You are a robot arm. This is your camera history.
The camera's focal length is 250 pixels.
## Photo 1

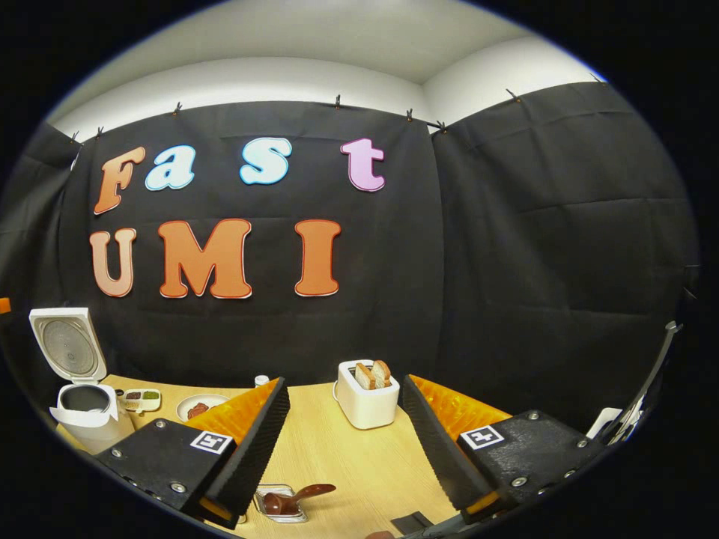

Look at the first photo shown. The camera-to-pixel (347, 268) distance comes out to 33.0 inches.
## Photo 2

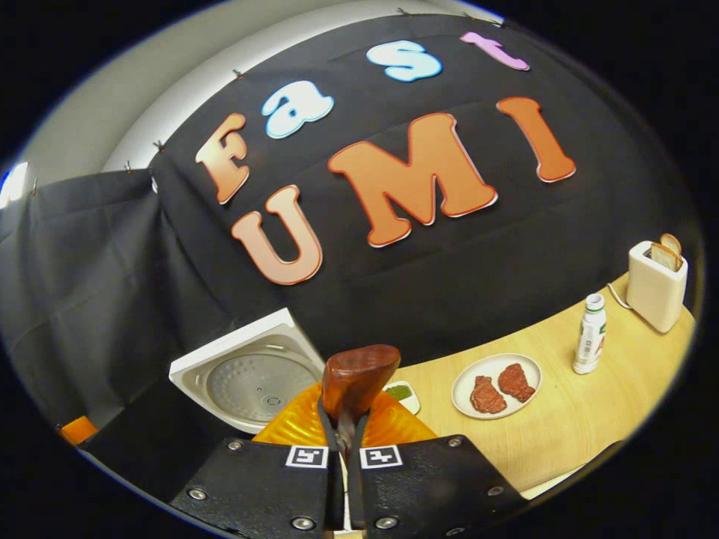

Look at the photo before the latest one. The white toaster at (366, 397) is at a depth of 19.0 inches.
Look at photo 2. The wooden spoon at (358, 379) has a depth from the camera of 3.3 inches.
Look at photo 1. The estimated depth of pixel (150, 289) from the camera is 23.7 inches.
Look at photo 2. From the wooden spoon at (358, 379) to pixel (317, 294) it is 24.6 inches.
